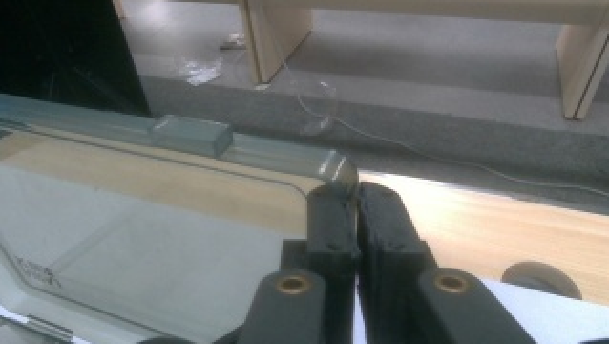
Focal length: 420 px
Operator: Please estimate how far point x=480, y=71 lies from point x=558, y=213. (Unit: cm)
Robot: About 161.1 cm apart.
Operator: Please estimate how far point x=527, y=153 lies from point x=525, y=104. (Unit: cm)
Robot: About 30.5 cm apart.
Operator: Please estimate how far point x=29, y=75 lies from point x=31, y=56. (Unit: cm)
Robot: About 5.4 cm apart.
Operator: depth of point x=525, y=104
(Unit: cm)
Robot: Roughly 154.5 cm.
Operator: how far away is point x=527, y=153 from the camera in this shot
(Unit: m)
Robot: 1.335 m, roughly.
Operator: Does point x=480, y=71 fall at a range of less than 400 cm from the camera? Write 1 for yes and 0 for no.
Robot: 1
